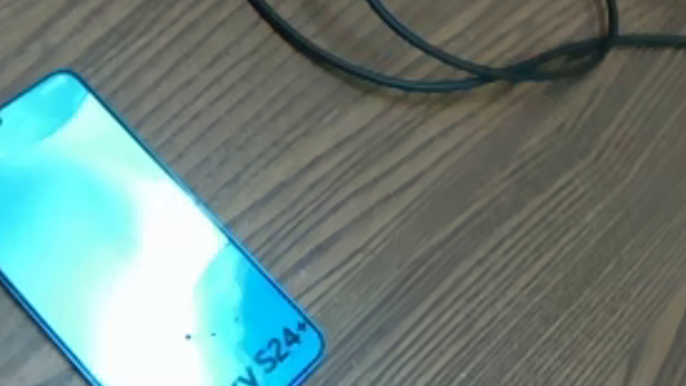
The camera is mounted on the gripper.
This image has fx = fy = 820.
camera range to the surface at column 174, row 23: 36.1 cm
the surface at column 294, row 214 ↔ the surface at column 146, row 56 distance: 9.5 cm
the surface at column 642, row 141 distance from the surface at column 271, row 324: 21.1 cm
